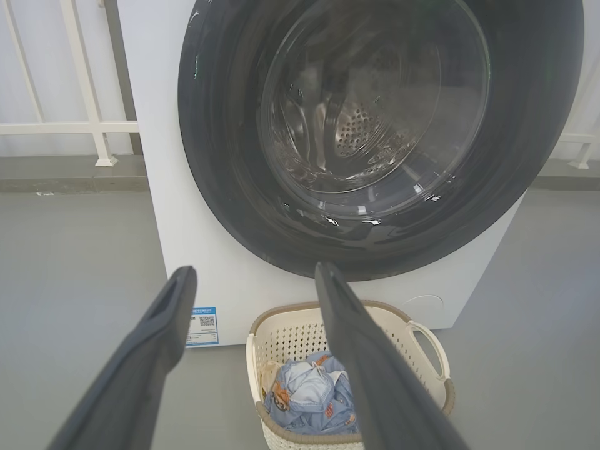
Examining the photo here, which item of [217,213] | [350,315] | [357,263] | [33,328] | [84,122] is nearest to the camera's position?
[350,315]

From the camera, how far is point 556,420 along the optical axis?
0.566m

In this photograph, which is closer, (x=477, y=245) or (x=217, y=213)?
(x=217, y=213)

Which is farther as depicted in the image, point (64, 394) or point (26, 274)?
point (26, 274)

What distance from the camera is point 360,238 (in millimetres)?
477

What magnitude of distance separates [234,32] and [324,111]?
0.170 meters

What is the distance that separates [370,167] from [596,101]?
1.566m

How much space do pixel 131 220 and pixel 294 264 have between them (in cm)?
70.8

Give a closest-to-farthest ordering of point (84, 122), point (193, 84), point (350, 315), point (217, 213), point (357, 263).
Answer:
point (350, 315)
point (193, 84)
point (217, 213)
point (357, 263)
point (84, 122)

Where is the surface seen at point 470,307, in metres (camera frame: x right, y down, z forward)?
(0.404, 0.198, 0.787)

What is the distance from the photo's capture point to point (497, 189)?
0.453 metres

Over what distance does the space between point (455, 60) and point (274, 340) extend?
1.659ft

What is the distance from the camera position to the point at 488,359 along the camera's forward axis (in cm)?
66.4

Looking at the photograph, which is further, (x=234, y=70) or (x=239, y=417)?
(x=239, y=417)

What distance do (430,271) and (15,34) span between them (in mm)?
1287

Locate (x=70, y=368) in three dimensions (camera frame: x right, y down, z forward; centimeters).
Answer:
(-43.0, 27.2, 53.3)

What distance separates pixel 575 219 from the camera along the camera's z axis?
4.086ft

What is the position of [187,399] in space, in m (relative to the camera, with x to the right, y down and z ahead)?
(-0.195, 0.304, 0.522)

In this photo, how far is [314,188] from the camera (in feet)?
1.576

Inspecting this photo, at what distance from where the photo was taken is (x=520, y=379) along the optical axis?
63.3cm

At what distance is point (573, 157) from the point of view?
5.204 ft

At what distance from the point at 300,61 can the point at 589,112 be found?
66.85 inches

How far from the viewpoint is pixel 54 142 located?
105.2cm
